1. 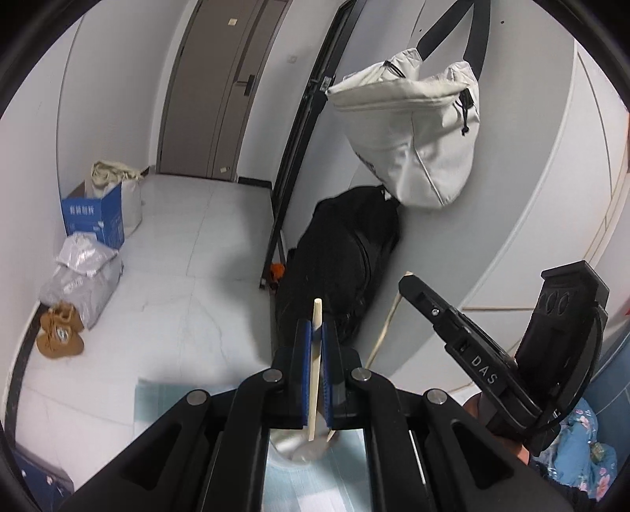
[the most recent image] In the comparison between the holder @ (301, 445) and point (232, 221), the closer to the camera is the holder @ (301, 445).
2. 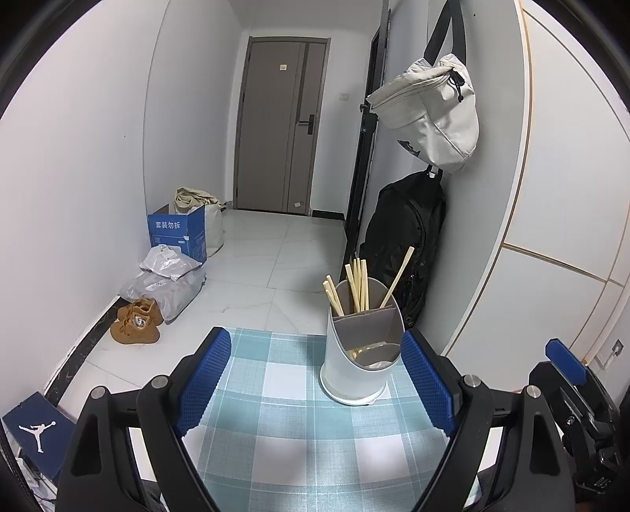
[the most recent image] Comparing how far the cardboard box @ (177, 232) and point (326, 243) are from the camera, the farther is point (326, 243).
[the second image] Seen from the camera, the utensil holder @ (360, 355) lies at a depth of 0.3 m.
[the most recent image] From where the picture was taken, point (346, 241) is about 2.1 m away.
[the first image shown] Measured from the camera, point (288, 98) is 1.8 m away.
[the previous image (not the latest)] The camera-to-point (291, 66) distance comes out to 1.6 m.
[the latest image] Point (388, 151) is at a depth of 1.1 m.
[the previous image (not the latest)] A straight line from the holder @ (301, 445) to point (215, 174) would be 2.4 m long.
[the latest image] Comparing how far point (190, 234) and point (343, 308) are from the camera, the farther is point (190, 234).
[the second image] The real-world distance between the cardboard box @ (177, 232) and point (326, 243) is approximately 1.2 m.
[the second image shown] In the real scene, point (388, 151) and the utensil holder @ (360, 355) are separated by 1.1 m, point to point.
